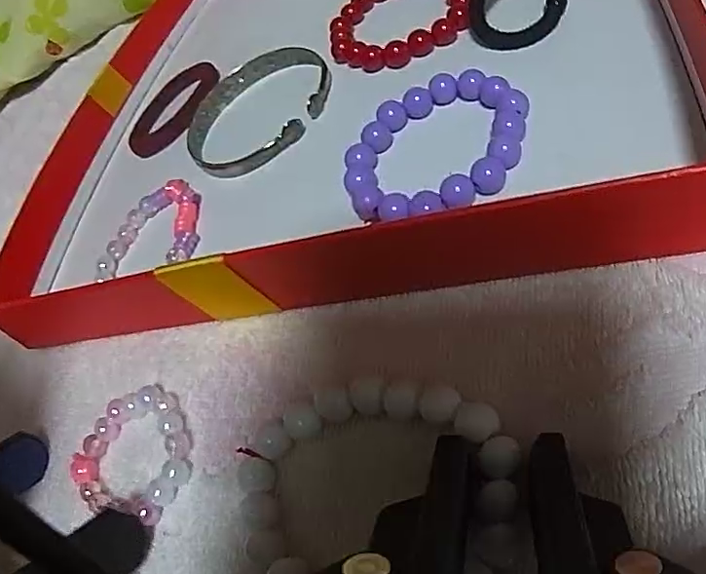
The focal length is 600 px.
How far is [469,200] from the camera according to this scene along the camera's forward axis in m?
0.155

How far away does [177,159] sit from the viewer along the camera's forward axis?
9.56 inches

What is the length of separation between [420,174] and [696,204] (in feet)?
0.266

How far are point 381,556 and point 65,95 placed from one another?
436mm

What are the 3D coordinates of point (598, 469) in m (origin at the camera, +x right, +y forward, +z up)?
(0.048, 0.110, -0.037)

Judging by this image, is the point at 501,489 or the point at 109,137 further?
the point at 109,137

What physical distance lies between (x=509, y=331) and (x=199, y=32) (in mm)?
274

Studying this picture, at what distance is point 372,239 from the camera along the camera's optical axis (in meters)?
0.134

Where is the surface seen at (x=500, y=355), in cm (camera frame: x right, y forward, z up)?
(3.4, 13.4, -1.6)

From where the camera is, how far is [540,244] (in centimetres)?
12.9

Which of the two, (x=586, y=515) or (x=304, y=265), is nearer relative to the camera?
(x=586, y=515)

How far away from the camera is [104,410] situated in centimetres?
18.8

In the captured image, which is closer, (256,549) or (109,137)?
(256,549)

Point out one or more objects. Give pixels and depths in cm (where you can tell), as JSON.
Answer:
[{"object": "silver bangle", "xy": [258, 123]}, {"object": "red box", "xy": [483, 252], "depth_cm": 13.4}, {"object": "pink-white bead bracelet", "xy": [131, 458]}, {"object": "white bead bracelet", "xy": [377, 401]}]

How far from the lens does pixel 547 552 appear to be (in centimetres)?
8.1

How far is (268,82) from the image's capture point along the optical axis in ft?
0.790

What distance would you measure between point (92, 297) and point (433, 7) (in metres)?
0.165

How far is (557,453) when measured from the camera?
10.7cm
